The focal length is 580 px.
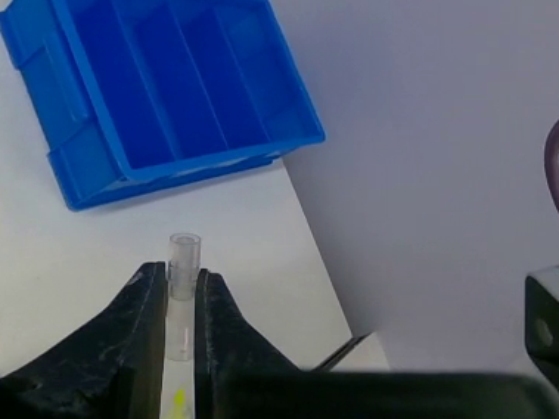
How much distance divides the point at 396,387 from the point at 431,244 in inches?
29.10

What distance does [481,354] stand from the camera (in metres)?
0.745

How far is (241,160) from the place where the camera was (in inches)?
23.93

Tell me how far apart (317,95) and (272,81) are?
89 millimetres

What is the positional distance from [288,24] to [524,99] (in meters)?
0.313

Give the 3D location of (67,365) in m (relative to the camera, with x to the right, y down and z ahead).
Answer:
(-0.031, 0.022, 0.080)

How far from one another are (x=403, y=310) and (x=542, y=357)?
0.579 meters

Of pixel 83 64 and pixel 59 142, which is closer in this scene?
pixel 83 64

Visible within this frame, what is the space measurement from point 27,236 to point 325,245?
0.470m

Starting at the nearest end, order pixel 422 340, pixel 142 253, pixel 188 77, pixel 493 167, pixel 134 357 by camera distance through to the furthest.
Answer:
pixel 134 357
pixel 142 253
pixel 188 77
pixel 493 167
pixel 422 340

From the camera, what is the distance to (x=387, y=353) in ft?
2.642

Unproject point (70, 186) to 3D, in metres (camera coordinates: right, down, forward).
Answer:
(-0.176, -0.019, 0.470)

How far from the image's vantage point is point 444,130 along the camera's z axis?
720mm

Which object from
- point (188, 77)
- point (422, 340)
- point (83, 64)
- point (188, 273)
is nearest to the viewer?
point (188, 273)

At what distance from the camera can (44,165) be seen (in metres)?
0.469

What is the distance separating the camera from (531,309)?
21.2 cm

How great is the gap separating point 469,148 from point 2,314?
1.787ft

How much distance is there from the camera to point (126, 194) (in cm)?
51.8

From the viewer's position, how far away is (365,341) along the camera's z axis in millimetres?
786

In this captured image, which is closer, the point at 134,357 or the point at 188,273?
the point at 134,357

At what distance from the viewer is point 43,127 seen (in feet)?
1.560

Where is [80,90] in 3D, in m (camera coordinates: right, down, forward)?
(-0.155, -0.093, 0.436)

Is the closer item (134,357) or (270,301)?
(134,357)
